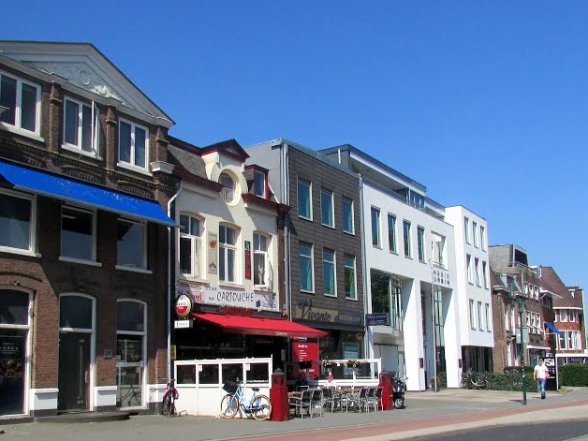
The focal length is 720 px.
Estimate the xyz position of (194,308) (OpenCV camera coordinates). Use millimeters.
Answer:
(-3399, 3001, 24178)

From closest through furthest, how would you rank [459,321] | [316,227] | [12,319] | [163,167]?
1. [12,319]
2. [163,167]
3. [316,227]
4. [459,321]

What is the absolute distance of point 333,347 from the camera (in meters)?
32.9

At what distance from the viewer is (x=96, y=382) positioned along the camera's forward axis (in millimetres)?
20483

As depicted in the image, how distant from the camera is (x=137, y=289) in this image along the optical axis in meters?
22.2

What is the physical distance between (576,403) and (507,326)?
91.3 feet

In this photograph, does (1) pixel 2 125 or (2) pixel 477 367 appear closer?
(1) pixel 2 125

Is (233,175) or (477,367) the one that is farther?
(477,367)

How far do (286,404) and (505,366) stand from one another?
1438 inches

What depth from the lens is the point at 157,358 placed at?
22538 mm

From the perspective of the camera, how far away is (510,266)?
2662 inches

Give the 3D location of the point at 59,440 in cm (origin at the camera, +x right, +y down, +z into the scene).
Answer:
(-504, 472, 1499)

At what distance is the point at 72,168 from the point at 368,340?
1925 cm

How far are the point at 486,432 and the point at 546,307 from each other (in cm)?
6293

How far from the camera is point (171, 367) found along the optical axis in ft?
74.8

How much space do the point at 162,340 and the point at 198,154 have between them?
25.0 ft

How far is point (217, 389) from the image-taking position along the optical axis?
21.5 m

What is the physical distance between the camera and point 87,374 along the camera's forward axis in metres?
20.6

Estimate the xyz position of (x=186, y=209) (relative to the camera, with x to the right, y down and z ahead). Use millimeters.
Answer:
(-3738, -380, 24967)

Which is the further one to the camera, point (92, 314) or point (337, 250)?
point (337, 250)

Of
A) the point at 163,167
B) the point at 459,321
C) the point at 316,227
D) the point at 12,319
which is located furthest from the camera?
the point at 459,321

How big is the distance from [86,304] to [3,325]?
2916 mm

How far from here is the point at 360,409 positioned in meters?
24.7
